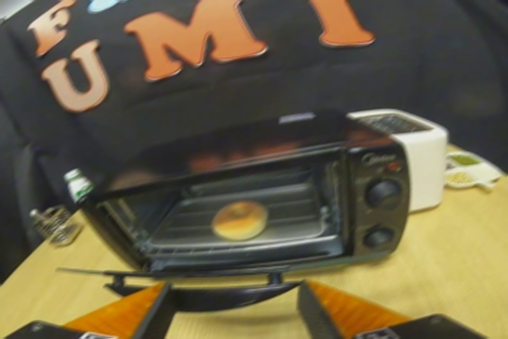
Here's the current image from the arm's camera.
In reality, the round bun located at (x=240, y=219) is 7.3 cm wide.
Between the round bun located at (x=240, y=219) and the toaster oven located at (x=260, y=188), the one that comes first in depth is the round bun.
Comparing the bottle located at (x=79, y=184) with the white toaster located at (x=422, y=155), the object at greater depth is the bottle.
